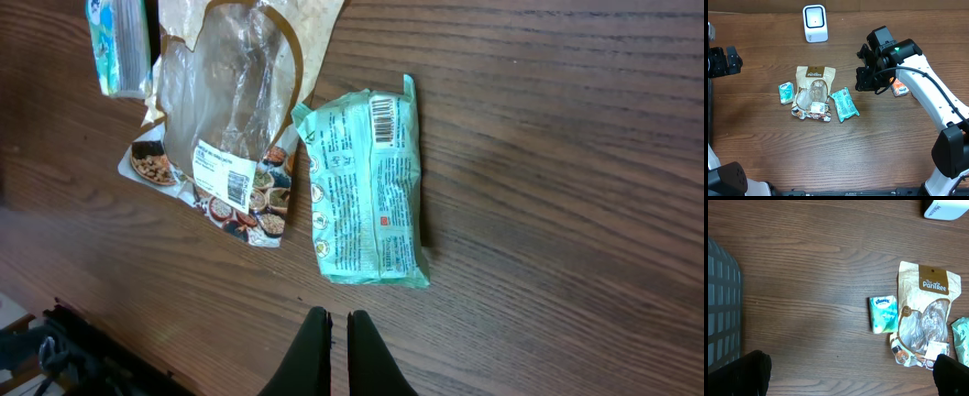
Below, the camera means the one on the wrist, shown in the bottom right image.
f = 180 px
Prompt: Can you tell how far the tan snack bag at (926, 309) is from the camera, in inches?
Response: 14.3 in

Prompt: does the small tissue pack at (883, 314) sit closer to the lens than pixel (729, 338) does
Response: Nope

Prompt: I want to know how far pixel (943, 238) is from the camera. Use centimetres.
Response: 40.4 cm

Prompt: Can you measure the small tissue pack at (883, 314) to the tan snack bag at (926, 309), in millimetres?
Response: 97 mm

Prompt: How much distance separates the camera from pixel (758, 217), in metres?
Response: 0.375 m

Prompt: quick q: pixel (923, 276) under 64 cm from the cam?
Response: Yep

